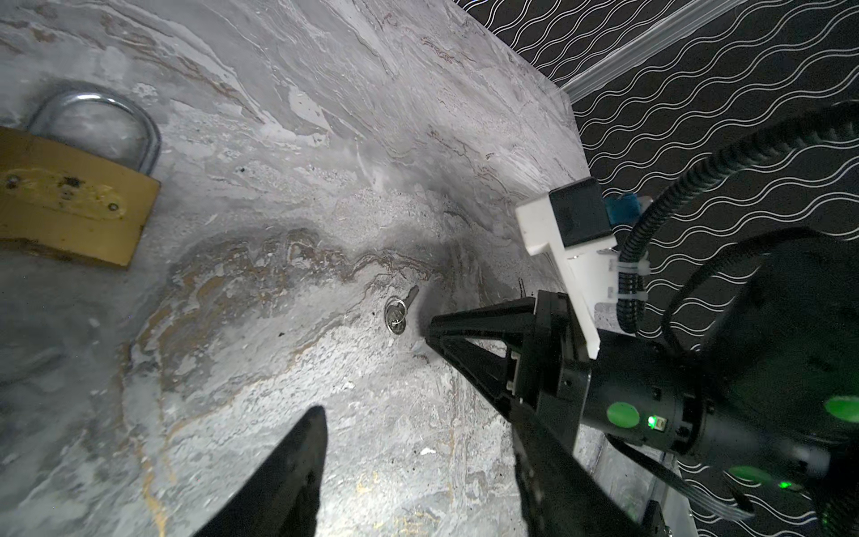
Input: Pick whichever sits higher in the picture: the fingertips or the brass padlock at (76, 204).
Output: The brass padlock at (76, 204)
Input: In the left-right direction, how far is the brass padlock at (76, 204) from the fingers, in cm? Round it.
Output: 13 cm left
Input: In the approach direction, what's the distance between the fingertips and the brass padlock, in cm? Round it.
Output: 5 cm
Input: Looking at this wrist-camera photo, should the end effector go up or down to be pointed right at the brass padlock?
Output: Up
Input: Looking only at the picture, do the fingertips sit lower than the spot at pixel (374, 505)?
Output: No
